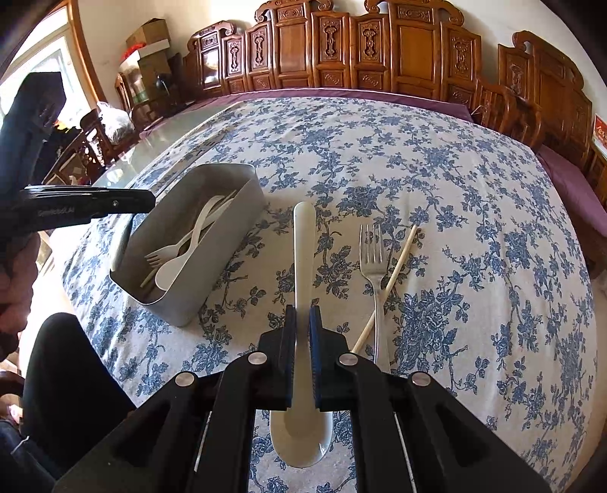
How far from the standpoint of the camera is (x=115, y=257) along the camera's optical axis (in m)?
0.149

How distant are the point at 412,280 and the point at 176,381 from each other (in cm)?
21.4

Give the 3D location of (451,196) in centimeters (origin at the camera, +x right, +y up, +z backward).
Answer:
(21.2, 8.5, -27.6)

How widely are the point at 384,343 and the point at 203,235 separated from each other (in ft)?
0.811

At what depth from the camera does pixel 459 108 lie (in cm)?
75.3

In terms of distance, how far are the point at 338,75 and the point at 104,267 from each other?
135.9 centimetres

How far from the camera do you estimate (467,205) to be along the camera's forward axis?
0.859 feet

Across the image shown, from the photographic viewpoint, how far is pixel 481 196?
270 millimetres

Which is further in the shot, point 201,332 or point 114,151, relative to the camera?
point 114,151

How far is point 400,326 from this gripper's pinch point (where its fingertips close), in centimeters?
10.8

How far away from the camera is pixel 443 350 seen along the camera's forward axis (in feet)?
0.547

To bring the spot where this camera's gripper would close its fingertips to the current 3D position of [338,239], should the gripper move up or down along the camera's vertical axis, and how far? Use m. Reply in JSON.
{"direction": "up", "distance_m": 0.054}

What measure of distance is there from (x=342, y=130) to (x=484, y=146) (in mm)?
330

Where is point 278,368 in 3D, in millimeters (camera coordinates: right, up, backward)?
(-8, -40, -77)

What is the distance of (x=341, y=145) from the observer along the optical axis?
38.3cm

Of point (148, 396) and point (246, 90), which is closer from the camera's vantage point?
point (148, 396)

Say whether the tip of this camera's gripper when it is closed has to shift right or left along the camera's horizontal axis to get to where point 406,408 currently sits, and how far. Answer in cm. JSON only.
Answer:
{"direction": "right", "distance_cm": 3.3}

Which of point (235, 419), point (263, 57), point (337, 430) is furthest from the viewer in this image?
point (263, 57)

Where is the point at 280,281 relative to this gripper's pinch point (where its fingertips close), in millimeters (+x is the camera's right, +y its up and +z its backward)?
(-22, 11, -105)

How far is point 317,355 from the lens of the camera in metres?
0.083

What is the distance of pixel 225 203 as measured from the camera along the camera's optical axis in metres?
0.302

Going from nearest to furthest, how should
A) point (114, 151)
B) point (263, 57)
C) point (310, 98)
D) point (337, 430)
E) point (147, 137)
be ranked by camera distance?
point (337, 430)
point (310, 98)
point (147, 137)
point (263, 57)
point (114, 151)

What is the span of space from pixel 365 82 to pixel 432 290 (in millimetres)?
1255

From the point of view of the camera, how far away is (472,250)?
22.0 centimetres

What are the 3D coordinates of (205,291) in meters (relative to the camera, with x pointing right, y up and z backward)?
(-0.101, -0.037, -0.228)

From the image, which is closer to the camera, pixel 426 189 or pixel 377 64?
pixel 426 189

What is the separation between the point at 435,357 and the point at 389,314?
60mm
